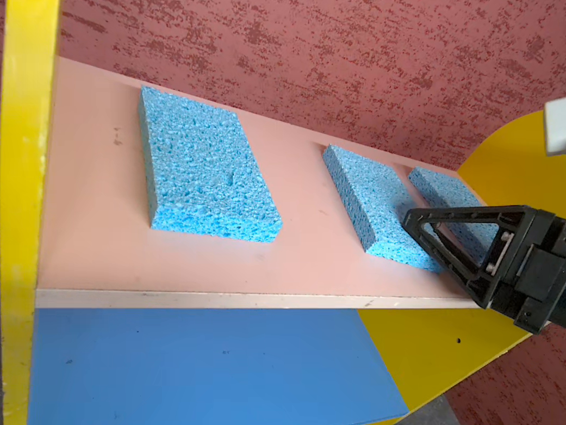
depth of the surface at (406, 112) - 63.9 cm
depth of the surface at (261, 419) - 42.3 cm
depth of the surface at (497, 15) - 57.7 cm
depth of the surface at (163, 226) - 18.9 cm
